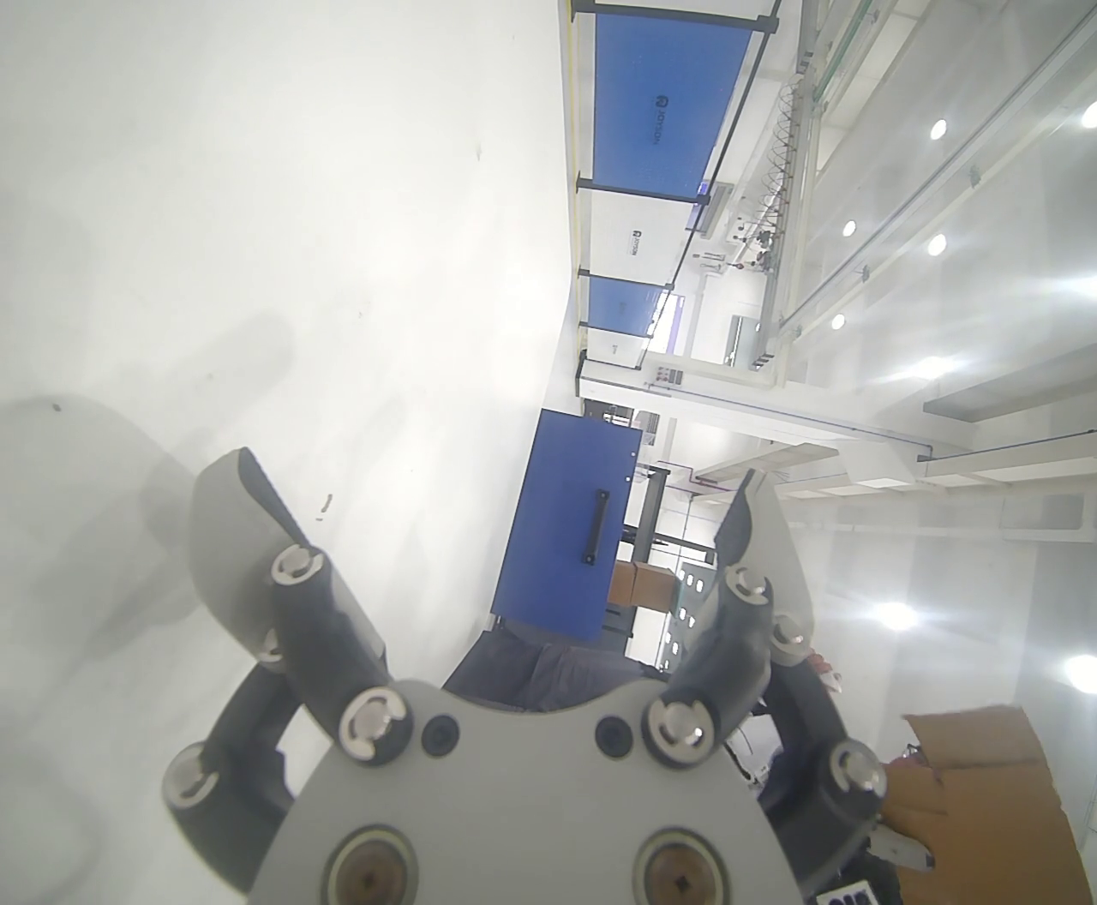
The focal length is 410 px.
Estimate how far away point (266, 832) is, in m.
0.06
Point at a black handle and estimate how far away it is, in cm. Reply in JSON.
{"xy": [603, 494], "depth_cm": 77.0}
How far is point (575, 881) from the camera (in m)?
0.05
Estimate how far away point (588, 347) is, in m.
6.66
